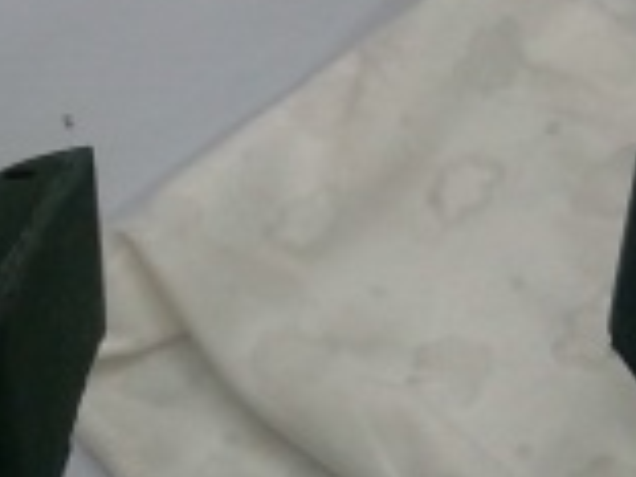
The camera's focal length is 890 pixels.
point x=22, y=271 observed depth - 8 centimeters.
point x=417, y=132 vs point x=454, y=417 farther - Point x=417, y=132.
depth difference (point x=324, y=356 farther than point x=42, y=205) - 9 centimeters.
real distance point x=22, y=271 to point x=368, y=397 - 11 centimeters.
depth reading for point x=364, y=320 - 19 centimeters.
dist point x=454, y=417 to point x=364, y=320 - 3 centimeters.
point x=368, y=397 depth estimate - 18 centimeters.
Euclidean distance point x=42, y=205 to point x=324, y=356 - 10 centimeters.
